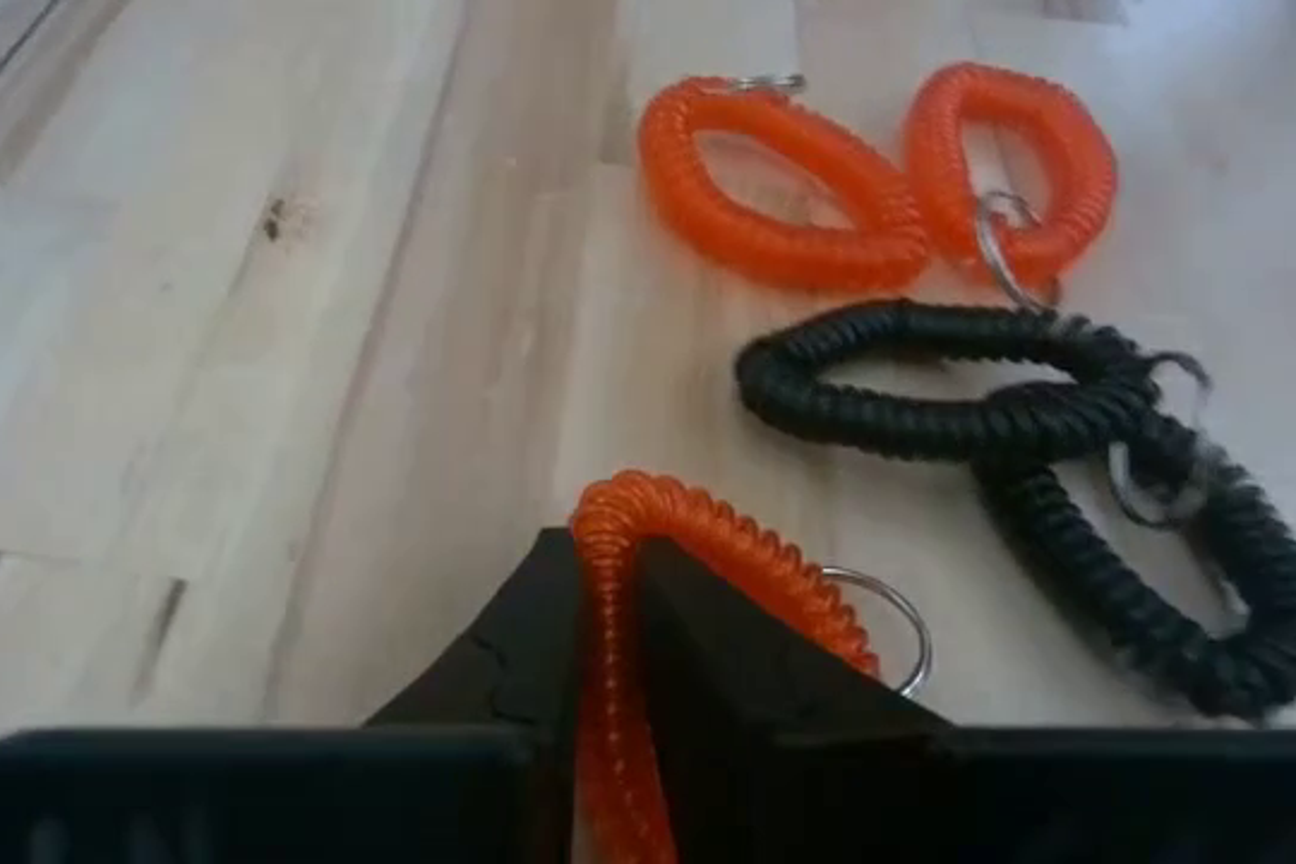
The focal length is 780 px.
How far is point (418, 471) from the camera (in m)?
0.124
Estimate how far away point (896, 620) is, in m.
0.117
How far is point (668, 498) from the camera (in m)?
0.111
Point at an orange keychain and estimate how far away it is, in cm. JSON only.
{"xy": [970, 94], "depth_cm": 17.3}
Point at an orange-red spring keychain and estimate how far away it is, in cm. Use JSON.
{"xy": [867, 260], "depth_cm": 14.4}
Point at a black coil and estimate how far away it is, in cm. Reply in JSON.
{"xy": [1059, 421], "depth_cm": 11.8}
